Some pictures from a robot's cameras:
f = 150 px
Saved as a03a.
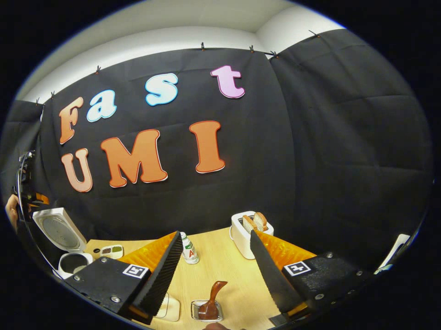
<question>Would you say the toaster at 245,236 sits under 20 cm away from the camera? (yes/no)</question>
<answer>No</answer>
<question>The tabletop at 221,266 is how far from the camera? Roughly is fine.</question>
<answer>About 46 cm</answer>
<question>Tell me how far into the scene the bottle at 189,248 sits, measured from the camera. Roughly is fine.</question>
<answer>About 47 cm</answer>
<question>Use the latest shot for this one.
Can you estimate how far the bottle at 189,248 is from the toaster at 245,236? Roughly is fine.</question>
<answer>About 22 cm</answer>
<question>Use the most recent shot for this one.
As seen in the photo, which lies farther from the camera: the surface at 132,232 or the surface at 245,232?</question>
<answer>The surface at 132,232</answer>
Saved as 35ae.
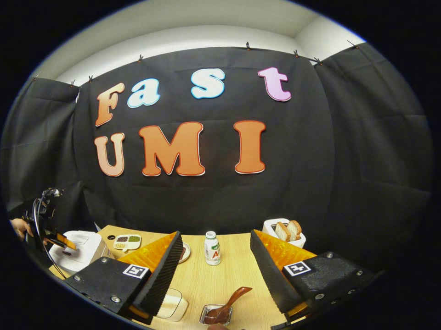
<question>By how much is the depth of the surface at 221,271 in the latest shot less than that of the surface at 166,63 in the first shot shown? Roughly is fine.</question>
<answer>25 cm</answer>
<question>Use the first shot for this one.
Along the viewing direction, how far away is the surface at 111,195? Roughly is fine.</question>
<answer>About 68 cm</answer>
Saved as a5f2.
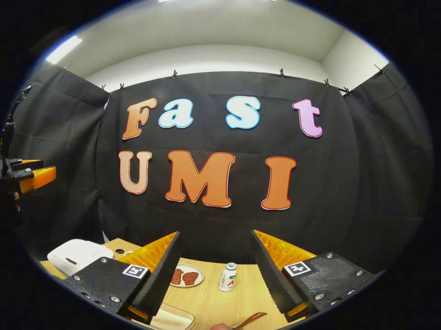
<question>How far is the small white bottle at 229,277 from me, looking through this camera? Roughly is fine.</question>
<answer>About 36 cm</answer>
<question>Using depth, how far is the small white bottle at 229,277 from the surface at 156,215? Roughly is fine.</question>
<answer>About 59 cm</answer>
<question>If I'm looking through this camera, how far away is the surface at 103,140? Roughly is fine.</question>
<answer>About 88 cm</answer>
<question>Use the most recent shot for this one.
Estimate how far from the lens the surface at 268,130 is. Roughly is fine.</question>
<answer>About 75 cm</answer>
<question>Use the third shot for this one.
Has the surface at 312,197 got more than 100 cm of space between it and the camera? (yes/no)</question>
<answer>No</answer>
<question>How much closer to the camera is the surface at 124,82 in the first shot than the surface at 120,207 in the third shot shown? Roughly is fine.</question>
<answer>20 cm</answer>
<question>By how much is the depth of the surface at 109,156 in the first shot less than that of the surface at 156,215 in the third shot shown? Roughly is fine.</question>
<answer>12 cm</answer>
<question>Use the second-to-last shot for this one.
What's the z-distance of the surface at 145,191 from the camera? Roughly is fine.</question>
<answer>About 78 cm</answer>
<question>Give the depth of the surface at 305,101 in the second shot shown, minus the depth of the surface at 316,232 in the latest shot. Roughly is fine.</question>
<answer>11 cm</answer>
